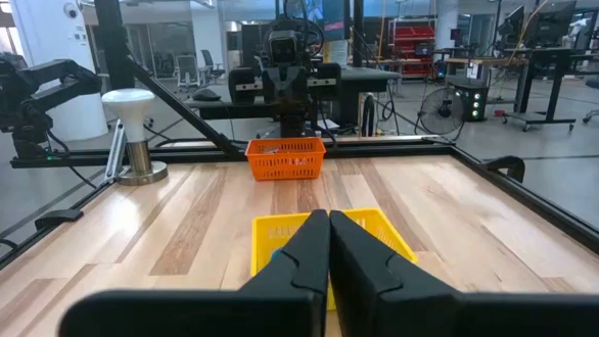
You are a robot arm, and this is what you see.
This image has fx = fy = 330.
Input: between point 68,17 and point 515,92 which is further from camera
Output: point 515,92
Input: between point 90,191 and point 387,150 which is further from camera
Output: point 387,150
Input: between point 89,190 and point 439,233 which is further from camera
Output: point 89,190
